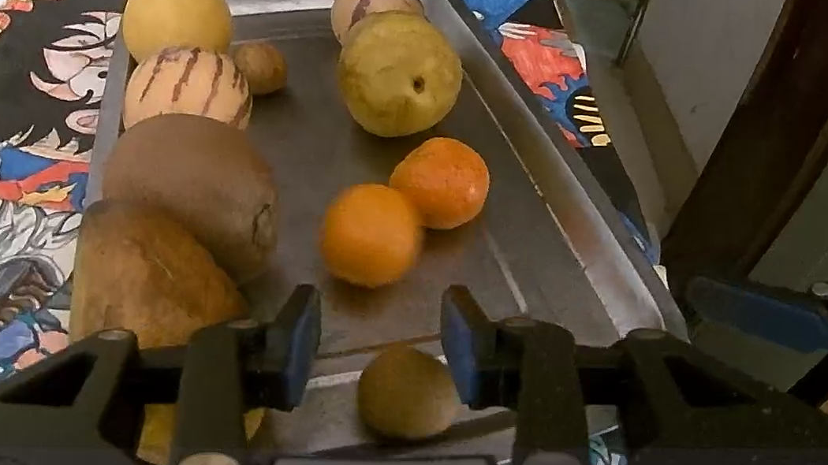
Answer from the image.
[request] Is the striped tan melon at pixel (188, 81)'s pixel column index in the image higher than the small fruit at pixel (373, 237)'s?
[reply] no
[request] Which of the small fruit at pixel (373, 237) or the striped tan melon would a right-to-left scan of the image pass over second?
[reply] the striped tan melon
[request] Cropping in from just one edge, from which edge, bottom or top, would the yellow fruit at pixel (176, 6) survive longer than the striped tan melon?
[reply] bottom
